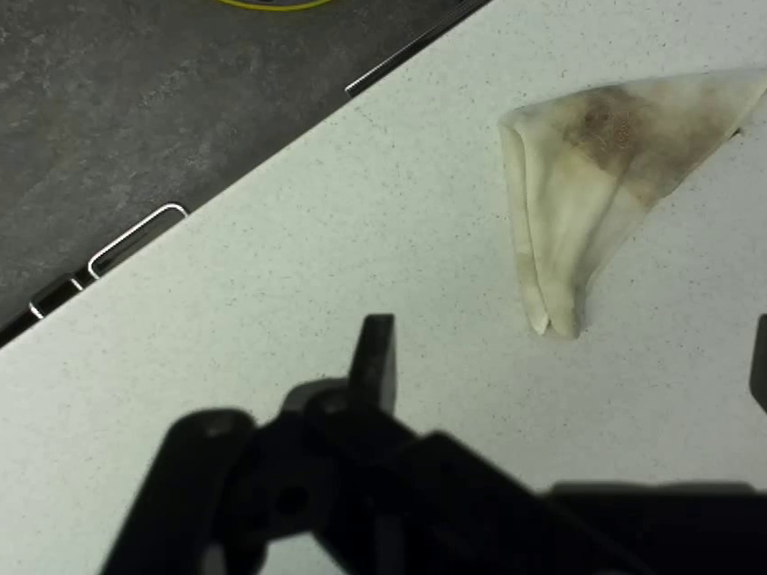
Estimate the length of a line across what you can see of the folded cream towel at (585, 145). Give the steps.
Actual span ≈ 13.0 cm
Endpoints: (533, 104), (658, 202)
Span in the image = sqrt((658 - 533)^2 + (202 - 104)^2) = 159 px
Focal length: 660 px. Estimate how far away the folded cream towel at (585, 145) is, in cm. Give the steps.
Depth = focal length * actual span / span in the image = 660 * 13.0 / 159 = 54.0 cm
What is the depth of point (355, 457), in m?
0.101
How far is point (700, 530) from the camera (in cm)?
8.8
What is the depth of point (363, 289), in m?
0.537
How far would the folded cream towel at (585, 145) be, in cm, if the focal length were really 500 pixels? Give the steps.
Depth = focal length * actual span / span in the image = 500 * 13.0 / 159 = 40.9 cm
